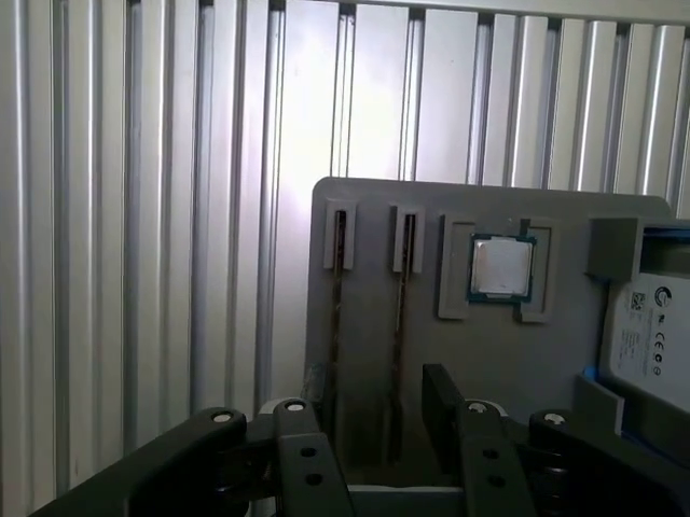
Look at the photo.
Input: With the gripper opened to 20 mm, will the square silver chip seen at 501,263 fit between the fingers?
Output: No
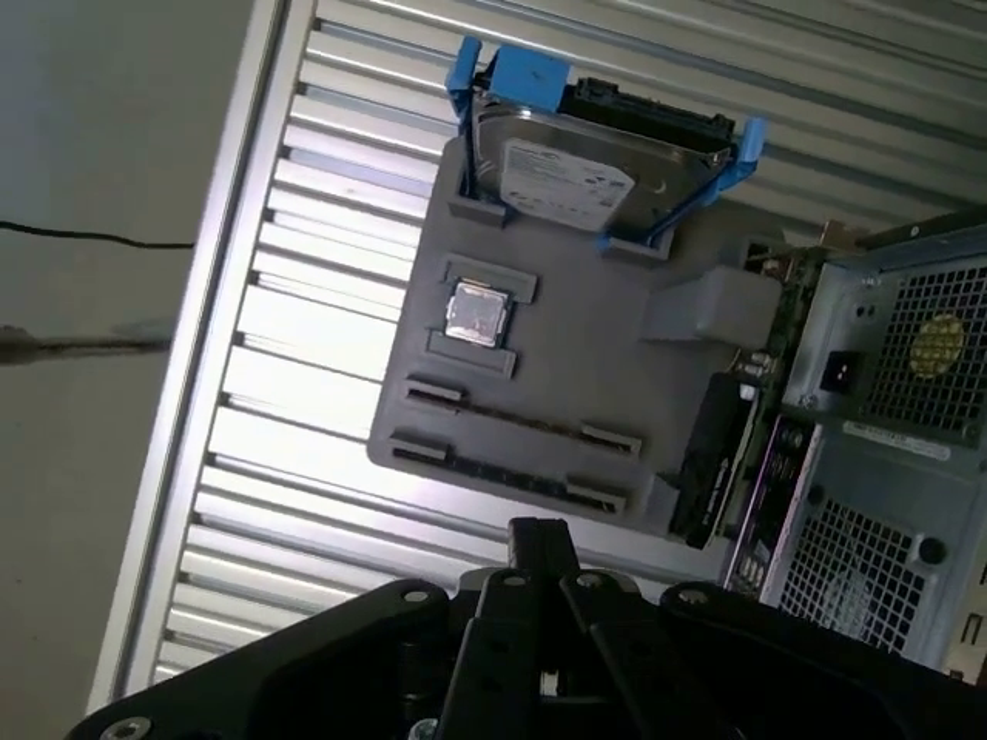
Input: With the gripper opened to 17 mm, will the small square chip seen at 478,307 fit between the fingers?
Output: No
